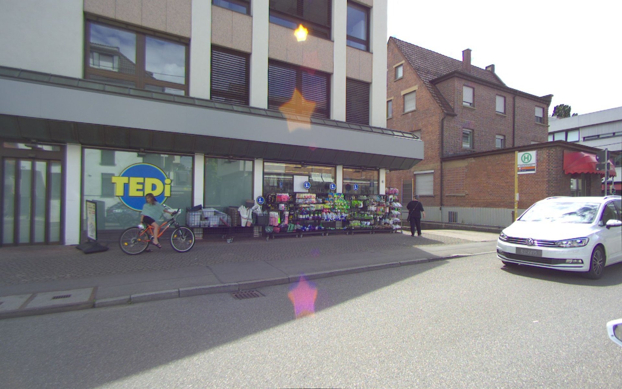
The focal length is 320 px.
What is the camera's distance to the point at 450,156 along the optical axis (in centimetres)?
2069

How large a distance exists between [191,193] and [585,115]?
170 ft

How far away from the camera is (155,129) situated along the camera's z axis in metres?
8.29

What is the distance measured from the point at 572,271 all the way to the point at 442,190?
15087mm

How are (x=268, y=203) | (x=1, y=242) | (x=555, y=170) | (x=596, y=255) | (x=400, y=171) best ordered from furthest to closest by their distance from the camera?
(x=400, y=171) → (x=555, y=170) → (x=268, y=203) → (x=1, y=242) → (x=596, y=255)

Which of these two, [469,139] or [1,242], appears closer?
[1,242]

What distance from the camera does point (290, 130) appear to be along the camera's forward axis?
33.2 feet

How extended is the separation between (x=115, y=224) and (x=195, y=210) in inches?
83.0

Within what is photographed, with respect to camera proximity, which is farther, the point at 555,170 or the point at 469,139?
the point at 469,139

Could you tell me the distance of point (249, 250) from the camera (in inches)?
328

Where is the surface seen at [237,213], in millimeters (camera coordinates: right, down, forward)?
(-2307, 475, 9665)

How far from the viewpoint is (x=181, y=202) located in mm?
9590

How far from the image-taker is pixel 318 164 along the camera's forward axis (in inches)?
531

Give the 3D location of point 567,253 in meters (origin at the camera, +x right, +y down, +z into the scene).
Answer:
(5.16, 1.09, 6.47)

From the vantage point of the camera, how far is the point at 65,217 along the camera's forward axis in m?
8.16

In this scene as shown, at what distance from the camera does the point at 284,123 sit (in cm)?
1005

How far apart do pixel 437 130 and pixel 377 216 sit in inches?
472

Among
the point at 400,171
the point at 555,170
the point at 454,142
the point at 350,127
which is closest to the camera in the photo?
the point at 350,127

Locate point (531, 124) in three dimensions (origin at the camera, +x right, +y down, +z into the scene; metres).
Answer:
(18.55, -5.93, 27.15)

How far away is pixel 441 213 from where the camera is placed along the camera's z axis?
2136 cm

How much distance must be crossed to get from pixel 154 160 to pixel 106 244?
253 centimetres

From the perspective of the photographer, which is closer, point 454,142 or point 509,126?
point 454,142

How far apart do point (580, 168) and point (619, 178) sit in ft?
111
